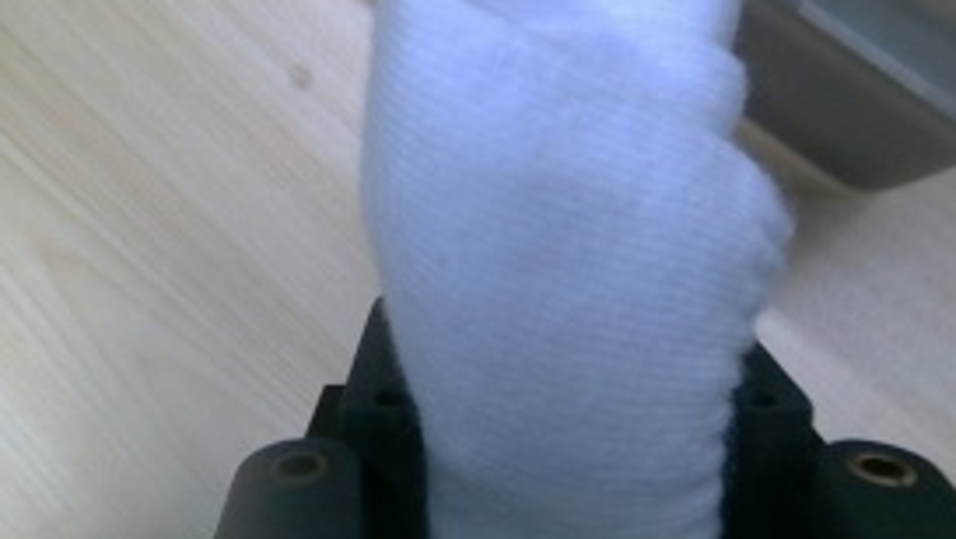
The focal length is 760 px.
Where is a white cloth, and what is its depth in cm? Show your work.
Location: (583, 225)
Edge pixels: (393, 322), (751, 322)
Size in the image = 751 − 393 = 358 px
True size ≈ 3.5 cm
Distance = focal length × true size ÷ size in the image = 760 × 3.5 ÷ 358 = 7.4 cm
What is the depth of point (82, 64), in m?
0.20
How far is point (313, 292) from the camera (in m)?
0.19
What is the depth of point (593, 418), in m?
0.07
